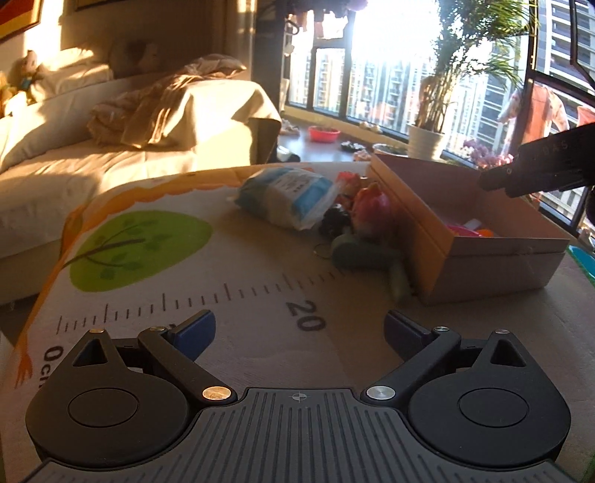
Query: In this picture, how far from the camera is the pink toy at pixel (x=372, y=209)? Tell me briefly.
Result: 24.1 centimeters.
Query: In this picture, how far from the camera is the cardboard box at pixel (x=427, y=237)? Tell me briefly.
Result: 21.0 centimeters.
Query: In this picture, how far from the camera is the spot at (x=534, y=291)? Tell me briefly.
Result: 22.8 centimeters.
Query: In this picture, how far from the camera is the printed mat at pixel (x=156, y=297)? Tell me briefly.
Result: 19.7 centimeters.
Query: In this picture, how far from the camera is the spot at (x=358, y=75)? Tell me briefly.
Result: 265.5 centimeters.
